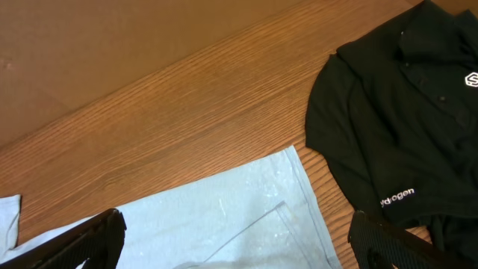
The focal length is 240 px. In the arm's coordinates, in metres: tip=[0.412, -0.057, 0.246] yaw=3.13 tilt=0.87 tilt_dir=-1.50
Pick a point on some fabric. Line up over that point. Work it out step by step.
Fabric: at (237, 220)
Spot straight below the gripper: (254, 239)
Offset right in the image: about -0.023 m
Offset up in the image: about 0.026 m
Image right, in the arm's axes = (cos(yaw), sin(yaw)) = (cos(3.13), sin(3.13)) = (-1.000, 0.012)
Image up, in the arm's axes = (-sin(yaw), cos(yaw)) = (-0.012, -1.000)
Move = offset right * image right + offset up * image up = -0.023 * (-1.000, 0.012) + 0.026 * (-0.012, -1.000) = (0.023, -0.026) m
Goal = tip + move = (0.412, -0.057) + (0.023, -0.026) = (0.435, -0.083) m
Distance to move = sqrt(0.023^2 + (-0.026)^2) = 0.035 m
Lined up before the move (within 0.02 m)? 0.035 >= 0.02, so no
